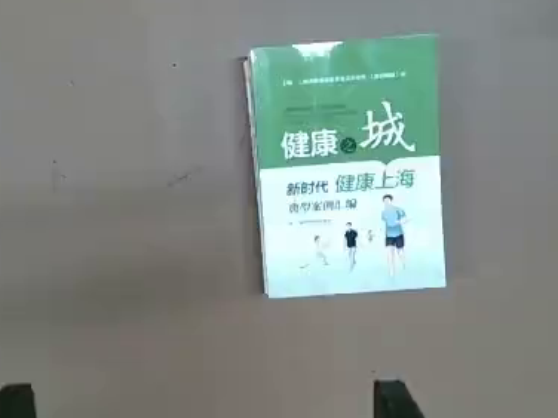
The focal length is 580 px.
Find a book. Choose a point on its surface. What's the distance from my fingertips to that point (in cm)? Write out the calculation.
Where the fingertips would meet: pixel (209, 384), depth ≈ 15.6 cm
Book: pixel (343, 113), depth ≈ 53.7 cm
Forward = object depth − fingertip depth = 53.7 − 15.6 = 38.1 cm
Right of the fingertips ≈ 10.4 cm
Down from the fingertips ≈ -12.0 cm
Total distance = √(forward² + right² + down²) = √(38.1² + 10.4² + (-12.0)²) = 41.3 cm
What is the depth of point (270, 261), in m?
0.556
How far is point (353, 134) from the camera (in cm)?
54.0
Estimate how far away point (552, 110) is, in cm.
58.2
